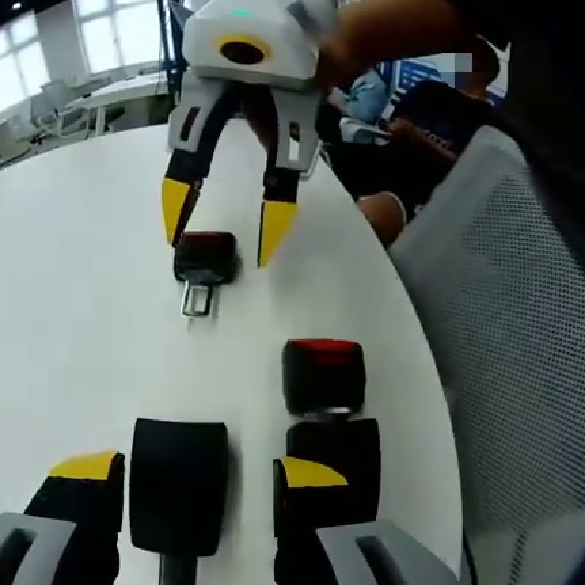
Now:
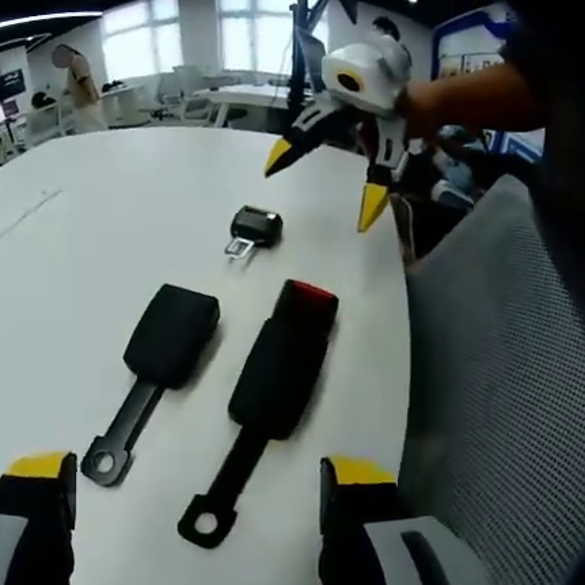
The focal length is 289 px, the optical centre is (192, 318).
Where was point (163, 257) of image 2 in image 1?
[104, 351]
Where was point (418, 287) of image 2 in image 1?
[411, 272]
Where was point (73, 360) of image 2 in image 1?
hidden
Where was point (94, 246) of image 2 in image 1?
[11, 359]
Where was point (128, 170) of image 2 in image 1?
[17, 224]
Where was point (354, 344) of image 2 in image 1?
[381, 381]
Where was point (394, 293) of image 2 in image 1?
[392, 290]
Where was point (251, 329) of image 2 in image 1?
[265, 422]
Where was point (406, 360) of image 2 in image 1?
[433, 370]
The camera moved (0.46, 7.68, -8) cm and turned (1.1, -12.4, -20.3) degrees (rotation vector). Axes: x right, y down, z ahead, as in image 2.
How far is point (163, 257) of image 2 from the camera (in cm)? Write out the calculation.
Match in image 1: (104, 351)
Lens distortion: small
Without the rotation = (104, 351) rotated by (-1.1, 12.4, 20.3) degrees = (161, 334)
Shift in y = 334 − 257 = 77 px
Pixels from centre = 334 − 318 = 16 px
Depth = (focal length × move down − pixels from centre × move ahead) ÷ shift = (289 × 7.68 − 16 × (-8)) ÷ 77 = (2219.52 − (-128)) ÷ 77 = 2347.52 ÷ 77 = 30.5 cm
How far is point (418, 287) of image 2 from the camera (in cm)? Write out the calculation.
Match in image 1: (411, 272)
Lens distortion: too large to triangulate
Depth by eye ≈ 25.7 cm
